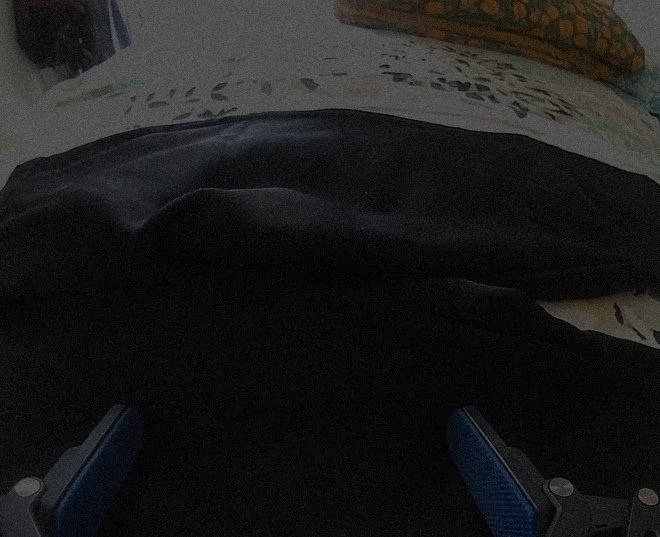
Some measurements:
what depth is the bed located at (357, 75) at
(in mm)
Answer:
Around 380 millimetres.
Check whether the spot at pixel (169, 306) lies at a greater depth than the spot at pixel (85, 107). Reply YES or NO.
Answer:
NO.
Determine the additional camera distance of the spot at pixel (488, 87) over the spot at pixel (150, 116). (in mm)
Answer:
That's about 148 millimetres.
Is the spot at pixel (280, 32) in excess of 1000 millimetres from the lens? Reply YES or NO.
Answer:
NO.
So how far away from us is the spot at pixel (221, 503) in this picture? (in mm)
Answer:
Depth: 84 millimetres.
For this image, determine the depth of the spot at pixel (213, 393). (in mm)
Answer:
That's 106 millimetres.
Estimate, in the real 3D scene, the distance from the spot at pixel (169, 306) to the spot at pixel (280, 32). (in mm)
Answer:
Estimated: 790 millimetres.
